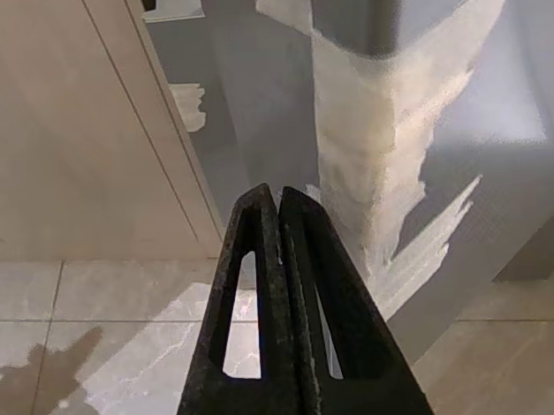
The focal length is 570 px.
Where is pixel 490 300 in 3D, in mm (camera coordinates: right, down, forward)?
(450, 198, 1241)

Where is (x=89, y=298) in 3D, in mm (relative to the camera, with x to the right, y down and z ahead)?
(-444, 216, 1312)

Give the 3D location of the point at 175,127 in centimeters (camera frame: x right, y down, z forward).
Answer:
(-16.2, -12.7, 89.4)

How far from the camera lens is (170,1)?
0.606 metres

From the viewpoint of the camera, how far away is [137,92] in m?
0.826

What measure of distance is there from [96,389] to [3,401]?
0.728 ft

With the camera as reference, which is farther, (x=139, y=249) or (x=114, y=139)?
(x=139, y=249)

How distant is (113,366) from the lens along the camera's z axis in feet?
4.038

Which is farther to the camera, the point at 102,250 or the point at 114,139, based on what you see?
the point at 102,250

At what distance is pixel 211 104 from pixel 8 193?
22.73 inches

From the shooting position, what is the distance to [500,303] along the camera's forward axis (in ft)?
4.077

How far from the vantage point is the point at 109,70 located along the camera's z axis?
0.787m

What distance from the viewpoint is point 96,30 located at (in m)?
0.722

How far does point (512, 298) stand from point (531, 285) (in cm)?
5.1

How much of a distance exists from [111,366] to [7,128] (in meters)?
0.593

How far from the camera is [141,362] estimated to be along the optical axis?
4.034 ft

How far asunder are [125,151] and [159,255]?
417mm

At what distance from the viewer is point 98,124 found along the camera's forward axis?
0.890 meters

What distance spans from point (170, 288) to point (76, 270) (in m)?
0.245

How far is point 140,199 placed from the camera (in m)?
1.090
